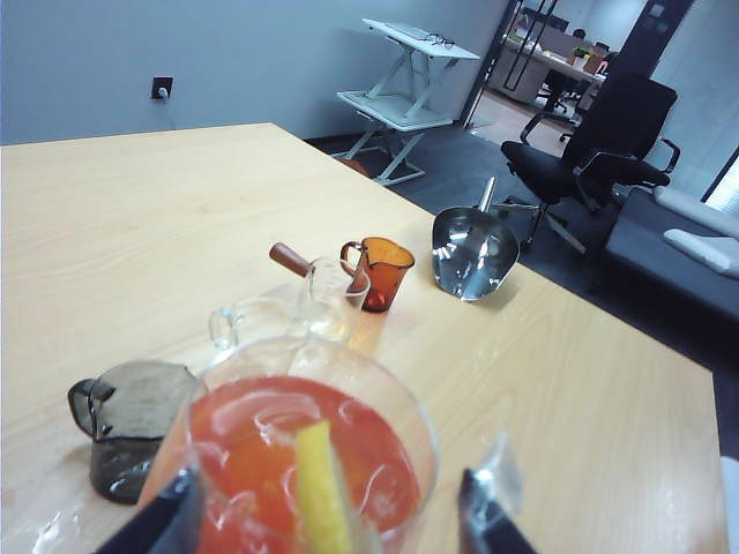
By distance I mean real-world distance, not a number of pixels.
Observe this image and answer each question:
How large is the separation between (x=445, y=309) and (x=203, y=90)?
196.1 centimetres

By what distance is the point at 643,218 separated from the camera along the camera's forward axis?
3083mm

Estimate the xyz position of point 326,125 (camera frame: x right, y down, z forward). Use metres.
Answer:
(-0.309, -0.892, 3.051)

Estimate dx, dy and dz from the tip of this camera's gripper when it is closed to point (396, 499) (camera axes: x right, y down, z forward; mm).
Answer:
(14, 20, 43)

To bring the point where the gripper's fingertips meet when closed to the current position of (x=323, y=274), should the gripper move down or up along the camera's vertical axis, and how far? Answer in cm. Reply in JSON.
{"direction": "up", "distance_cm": 4.2}

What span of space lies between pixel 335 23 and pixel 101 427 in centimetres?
270.0

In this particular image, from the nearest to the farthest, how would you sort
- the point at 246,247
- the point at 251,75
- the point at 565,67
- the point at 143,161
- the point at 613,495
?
the point at 613,495 < the point at 246,247 < the point at 143,161 < the point at 251,75 < the point at 565,67

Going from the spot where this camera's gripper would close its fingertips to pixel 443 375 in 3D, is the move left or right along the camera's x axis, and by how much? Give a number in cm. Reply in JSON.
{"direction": "right", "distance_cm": 7.1}

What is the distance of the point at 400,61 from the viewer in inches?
114.40

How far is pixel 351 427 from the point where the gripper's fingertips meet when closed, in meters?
0.06

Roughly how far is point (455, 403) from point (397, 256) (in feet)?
0.53

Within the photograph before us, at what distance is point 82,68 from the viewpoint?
1729mm

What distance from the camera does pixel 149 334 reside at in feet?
1.36

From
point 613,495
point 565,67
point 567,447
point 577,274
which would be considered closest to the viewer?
point 613,495

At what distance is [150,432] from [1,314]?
0.537 ft

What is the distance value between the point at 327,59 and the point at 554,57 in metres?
3.51

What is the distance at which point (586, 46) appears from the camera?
5200 mm

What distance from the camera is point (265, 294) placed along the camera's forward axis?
20.07 inches

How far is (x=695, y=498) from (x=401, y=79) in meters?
3.03

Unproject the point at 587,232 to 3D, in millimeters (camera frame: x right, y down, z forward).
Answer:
(1241, -274, 3142)

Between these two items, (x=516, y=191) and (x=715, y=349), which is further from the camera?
(x=516, y=191)

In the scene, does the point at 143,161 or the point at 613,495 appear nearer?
the point at 613,495

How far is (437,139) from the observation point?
409.3cm

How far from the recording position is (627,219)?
2942 millimetres

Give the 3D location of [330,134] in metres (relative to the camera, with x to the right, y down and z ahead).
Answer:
(-0.291, -0.865, 3.149)

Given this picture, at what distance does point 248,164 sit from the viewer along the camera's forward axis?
75.4cm
